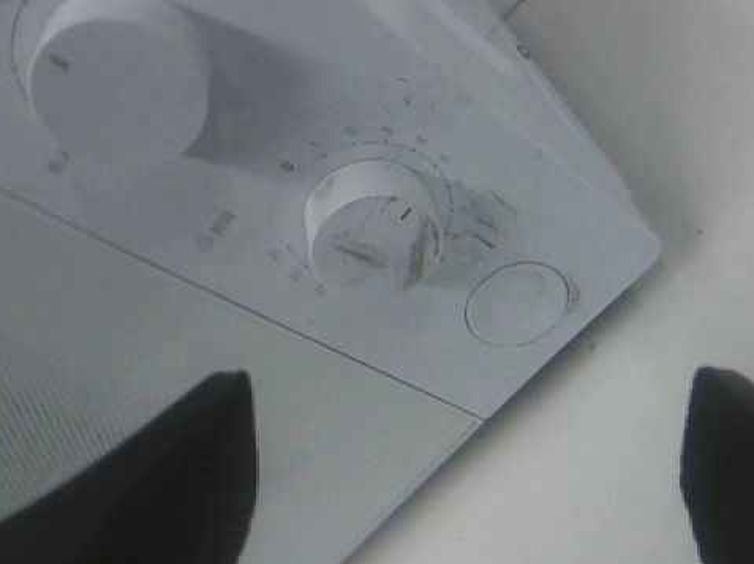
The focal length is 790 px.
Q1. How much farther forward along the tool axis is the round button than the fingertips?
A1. 13.2 cm

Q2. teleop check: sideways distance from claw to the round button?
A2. 2.0 cm right

